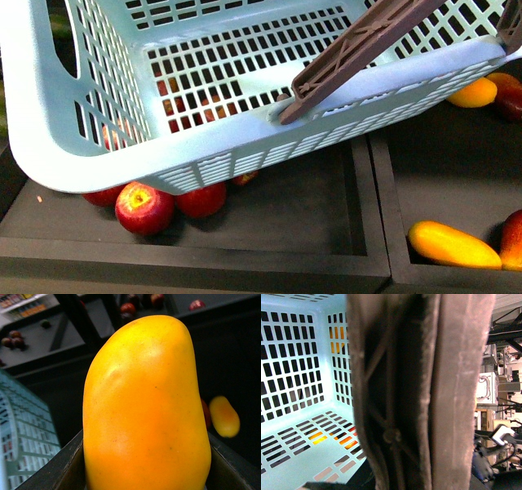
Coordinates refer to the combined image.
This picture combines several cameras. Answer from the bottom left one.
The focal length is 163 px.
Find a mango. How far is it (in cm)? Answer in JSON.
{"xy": [143, 412], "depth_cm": 6.3}
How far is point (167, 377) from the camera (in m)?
0.07
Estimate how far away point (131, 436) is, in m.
0.06
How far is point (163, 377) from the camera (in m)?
0.07
